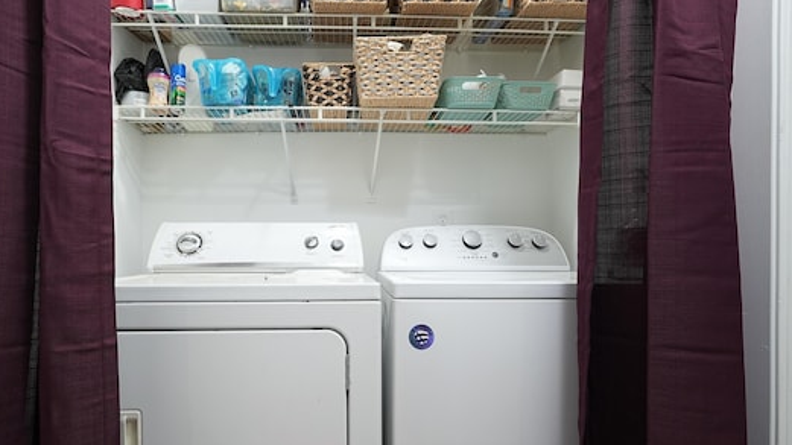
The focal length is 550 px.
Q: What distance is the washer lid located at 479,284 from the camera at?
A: 1.44 metres.
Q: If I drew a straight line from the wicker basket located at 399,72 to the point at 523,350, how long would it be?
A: 0.93 metres.
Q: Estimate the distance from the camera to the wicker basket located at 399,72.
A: 1.75 metres.
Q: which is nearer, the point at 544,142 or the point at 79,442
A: The point at 79,442.
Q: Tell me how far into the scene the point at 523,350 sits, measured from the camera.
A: 1.45 metres.
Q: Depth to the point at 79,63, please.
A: 1.16 metres.
